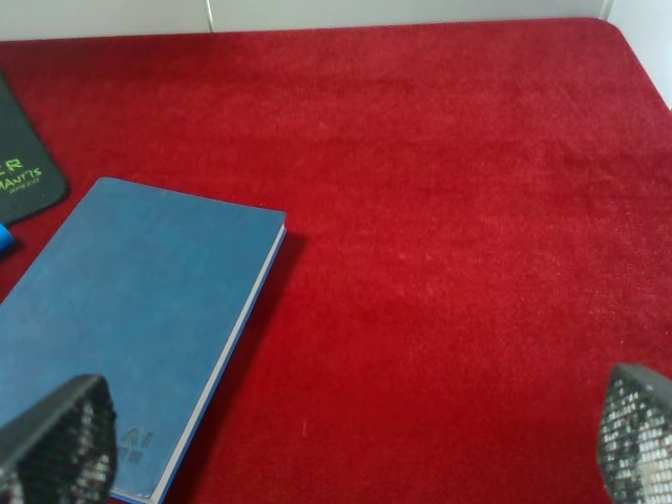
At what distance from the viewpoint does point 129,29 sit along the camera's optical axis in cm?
66.4

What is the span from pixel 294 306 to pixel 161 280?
0.091 metres

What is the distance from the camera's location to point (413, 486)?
359 mm

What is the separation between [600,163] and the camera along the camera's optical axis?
52.6 centimetres

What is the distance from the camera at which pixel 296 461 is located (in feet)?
1.210

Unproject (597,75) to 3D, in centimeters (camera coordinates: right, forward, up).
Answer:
(24.3, 60.4, 16.6)

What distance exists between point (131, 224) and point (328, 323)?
162mm

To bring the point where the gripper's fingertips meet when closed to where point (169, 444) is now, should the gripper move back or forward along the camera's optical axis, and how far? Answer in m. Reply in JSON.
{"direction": "forward", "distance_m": 0.237}

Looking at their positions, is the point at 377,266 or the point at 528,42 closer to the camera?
the point at 377,266

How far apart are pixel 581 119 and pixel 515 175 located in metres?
0.099

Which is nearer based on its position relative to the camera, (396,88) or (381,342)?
(381,342)

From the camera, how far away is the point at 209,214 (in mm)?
468

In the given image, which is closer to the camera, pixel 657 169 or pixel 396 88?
pixel 657 169

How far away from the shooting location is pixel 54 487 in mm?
106

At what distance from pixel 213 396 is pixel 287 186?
18.8cm

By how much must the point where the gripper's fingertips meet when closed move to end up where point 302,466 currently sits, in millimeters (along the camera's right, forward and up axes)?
(-23, 247, -92)

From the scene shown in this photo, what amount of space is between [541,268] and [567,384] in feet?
0.301

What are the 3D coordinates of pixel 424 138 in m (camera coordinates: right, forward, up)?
(0.074, 0.549, 0.098)

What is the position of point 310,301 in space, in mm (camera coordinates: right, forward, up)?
(-19, 439, -34)

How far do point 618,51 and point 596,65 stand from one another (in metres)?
0.035

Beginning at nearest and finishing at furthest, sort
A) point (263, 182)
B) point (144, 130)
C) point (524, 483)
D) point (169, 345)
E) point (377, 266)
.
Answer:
point (524, 483)
point (169, 345)
point (377, 266)
point (263, 182)
point (144, 130)

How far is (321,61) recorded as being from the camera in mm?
625

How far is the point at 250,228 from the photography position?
1.508ft

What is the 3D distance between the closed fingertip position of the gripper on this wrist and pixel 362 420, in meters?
0.273

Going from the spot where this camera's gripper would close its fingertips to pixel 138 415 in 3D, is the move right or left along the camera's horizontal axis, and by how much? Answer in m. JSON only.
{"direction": "left", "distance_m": 0.117}

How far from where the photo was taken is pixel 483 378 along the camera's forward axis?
0.400 meters

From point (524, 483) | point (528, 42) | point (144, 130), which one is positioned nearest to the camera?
point (524, 483)
